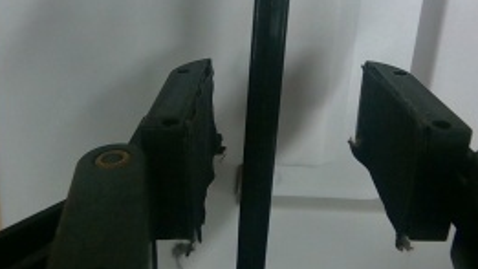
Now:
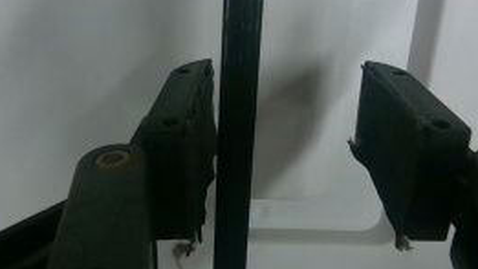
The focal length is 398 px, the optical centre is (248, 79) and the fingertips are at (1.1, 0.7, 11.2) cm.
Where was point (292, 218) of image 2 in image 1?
[300, 187]
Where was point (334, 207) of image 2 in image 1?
[340, 177]
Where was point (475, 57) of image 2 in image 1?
out of view
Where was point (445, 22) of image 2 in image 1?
[452, 2]
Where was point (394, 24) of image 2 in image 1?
[403, 3]
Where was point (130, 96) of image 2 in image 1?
[146, 80]
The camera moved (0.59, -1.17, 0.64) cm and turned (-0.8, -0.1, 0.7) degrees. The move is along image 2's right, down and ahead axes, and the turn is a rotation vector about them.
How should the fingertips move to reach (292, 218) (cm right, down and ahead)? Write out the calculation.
Same point in image 1: (300, 187)
Lens distortion: small
Without the rotation = (300, 187) rotated by (0.8, 0.1, -0.7) degrees = (302, 180)
Shift in y = 180 − 218 = -38 px
Pixels from centre = 180 − 79 = 101 px
Depth = (focal length × move down − pixels from centre × move ahead) / shift = (398 × (-1.17) − 101 × 0.64) / (-38) = (-465.66 − 64.64) / (-38) = -530.3 / (-38) = 14.0 cm
Right of the camera = (x − centre x) × depth / focal length = (292 − 248) × 14.0 / 398 = 1.5 cm
Down from the camera = (y − centre y) × depth / focal length = (218 − 79) × 14.0 / 398 = 4.9 cm
Offset = (right, down, depth) − fingertips = (1.5, 4.9, 14.0) − (1.1, 0.7, 11.2) = (0.4, 4.2, 2.8) cm
Is that point where the fingertips would close? no
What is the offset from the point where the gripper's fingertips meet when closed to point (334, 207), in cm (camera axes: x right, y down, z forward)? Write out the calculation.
Same point in image 1: (340, 177)
Lens distortion: small
Without the rotation = (340, 177) rotated by (0.8, 0.1, -0.7) degrees = (342, 170)
Shift in y = 170 − 207 = -37 px
Pixels from centre = 170 − 79 = 91 px
Depth = (focal length × move down − pixels from centre × move ahead) / shift = (398 × (-1.17) − 91 × 0.64) / (-37) = (-465.66 − 58.24) / (-37) = -523.9 / (-37) = 14.2 cm
Right of the camera = (x − centre x) × depth / focal length = (334 − 248) × 14.2 / 398 = 3.1 cm
Down from the camera = (y − centre y) × depth / focal length = (207 − 79) × 14.2 / 398 = 4.6 cm
Offset = (right, down, depth) − fingertips = (3.1, 4.6, 14.2) − (1.1, 0.7, 11.2) = (2.0, 3.9, 3.0) cm
Is that point where the fingertips would close? no
